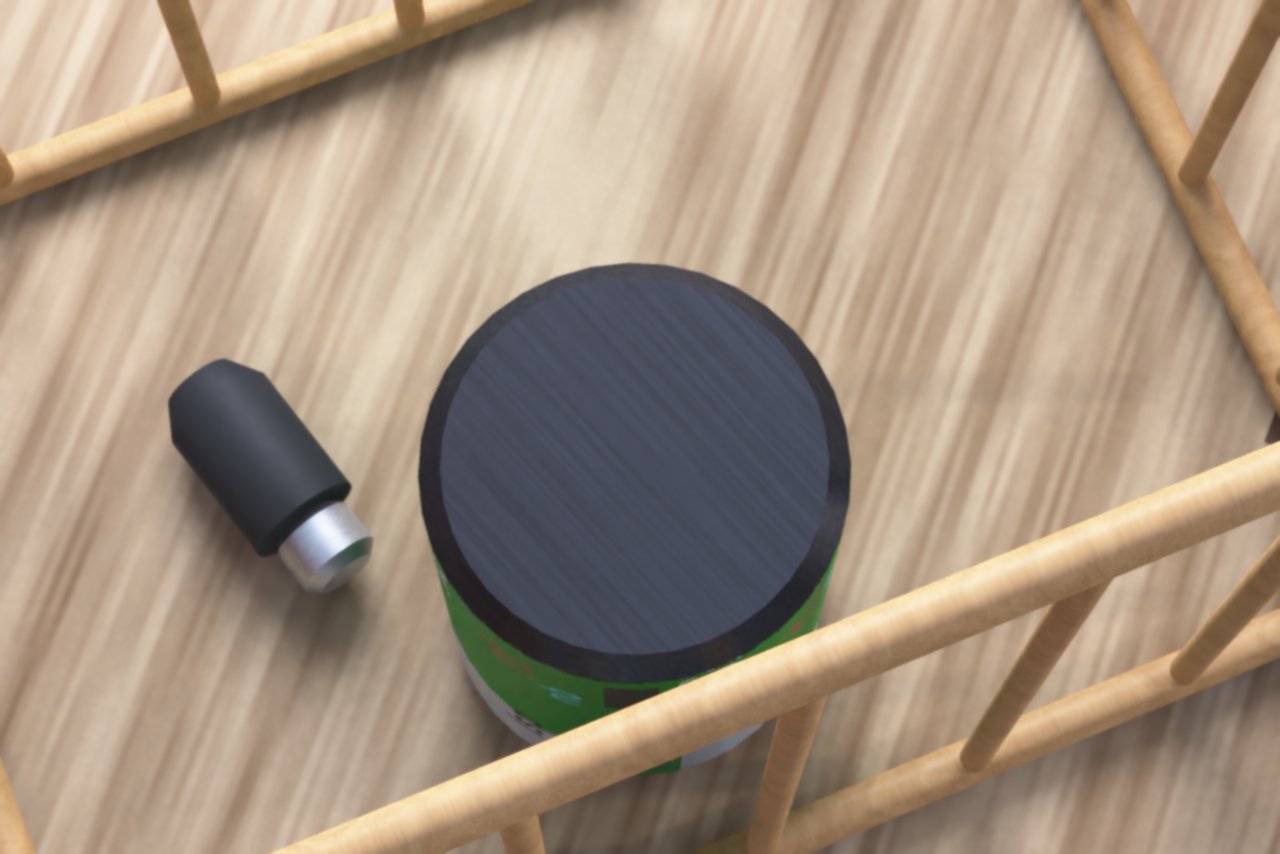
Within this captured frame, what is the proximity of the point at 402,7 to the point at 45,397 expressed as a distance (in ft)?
0.356

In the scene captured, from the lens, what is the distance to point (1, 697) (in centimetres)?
65.1

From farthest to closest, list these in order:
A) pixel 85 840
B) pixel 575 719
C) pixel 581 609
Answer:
pixel 85 840 → pixel 575 719 → pixel 581 609

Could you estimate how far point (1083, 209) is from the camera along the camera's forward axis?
0.678 m

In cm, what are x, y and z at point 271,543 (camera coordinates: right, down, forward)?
(-7.3, 2.3, 64.6)

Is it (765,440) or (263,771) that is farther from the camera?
(263,771)

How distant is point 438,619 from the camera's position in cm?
65.5

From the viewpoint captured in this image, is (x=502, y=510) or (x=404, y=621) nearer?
(x=502, y=510)

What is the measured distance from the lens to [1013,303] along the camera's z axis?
2.206 ft

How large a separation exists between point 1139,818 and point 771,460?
0.142m

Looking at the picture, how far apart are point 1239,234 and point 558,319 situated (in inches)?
7.01

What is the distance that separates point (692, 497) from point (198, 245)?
169mm

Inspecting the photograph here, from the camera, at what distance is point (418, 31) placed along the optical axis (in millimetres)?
678

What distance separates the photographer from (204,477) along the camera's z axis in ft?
2.120

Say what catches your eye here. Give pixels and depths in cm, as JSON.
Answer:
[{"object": "plug", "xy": [268, 473], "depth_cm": 63.9}]

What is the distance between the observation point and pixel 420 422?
666 millimetres

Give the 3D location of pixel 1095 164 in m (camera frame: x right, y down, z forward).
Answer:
(0.096, -0.055, 0.680)

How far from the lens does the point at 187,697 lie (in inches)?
25.62
